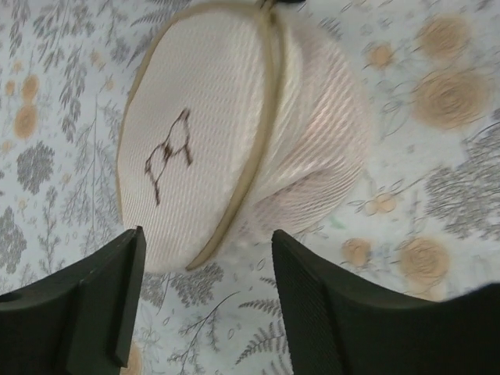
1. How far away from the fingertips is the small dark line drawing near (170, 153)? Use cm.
Roughly 5.9 cm.
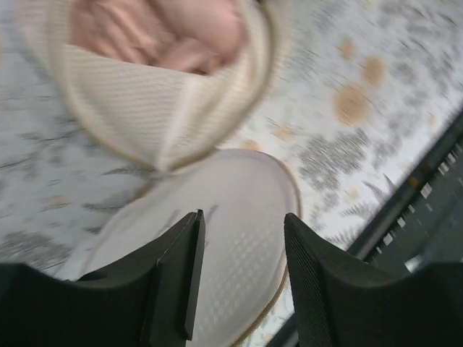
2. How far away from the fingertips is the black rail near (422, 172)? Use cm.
Roughly 29.1 cm.
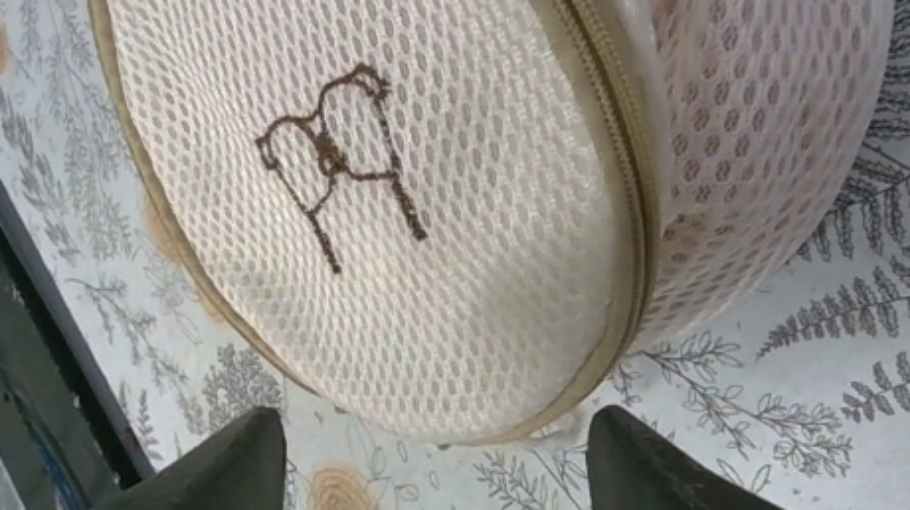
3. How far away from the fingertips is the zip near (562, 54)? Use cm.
Roughly 6.5 cm.
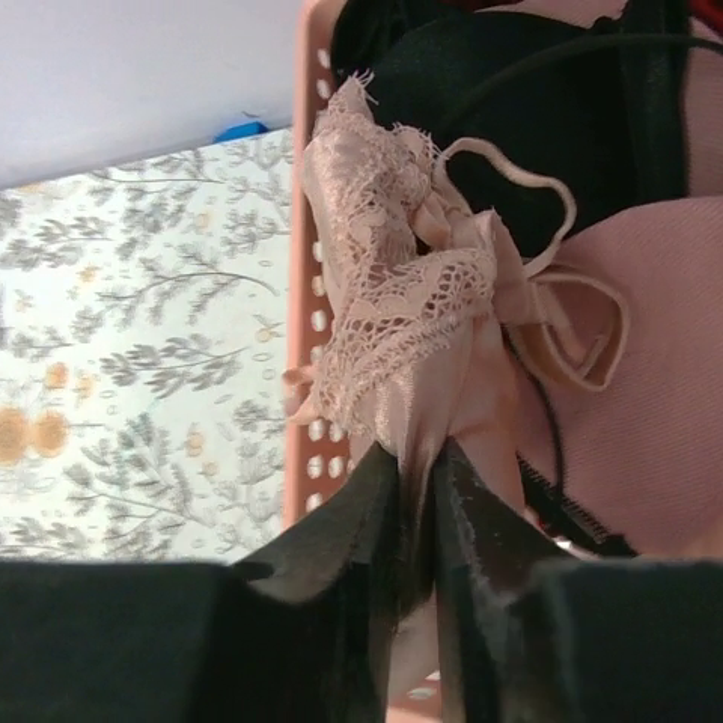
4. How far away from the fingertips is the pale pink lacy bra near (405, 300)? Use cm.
Roughly 3.6 cm.
